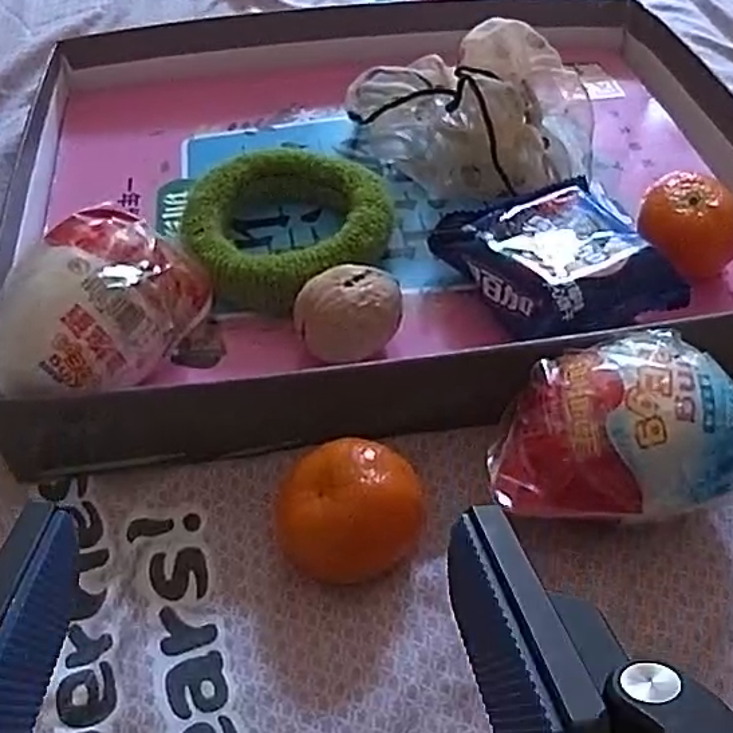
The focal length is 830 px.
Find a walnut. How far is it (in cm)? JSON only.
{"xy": [346, 311], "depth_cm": 24.7}
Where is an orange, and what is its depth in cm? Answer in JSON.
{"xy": [692, 224], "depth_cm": 26.0}
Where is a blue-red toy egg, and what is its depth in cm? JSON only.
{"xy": [631, 445], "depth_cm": 18.8}
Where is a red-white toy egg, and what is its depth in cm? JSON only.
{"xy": [98, 322], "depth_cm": 22.9}
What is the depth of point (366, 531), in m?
0.20
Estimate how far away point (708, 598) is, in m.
0.19
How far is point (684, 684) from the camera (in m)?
0.07
